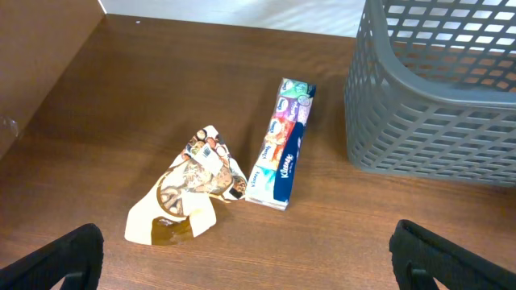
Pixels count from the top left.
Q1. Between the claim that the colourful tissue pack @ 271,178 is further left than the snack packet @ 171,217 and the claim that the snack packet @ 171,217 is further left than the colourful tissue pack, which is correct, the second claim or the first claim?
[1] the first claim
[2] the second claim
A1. 2

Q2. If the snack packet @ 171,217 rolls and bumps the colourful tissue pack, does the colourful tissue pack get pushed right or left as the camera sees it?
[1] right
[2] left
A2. 1

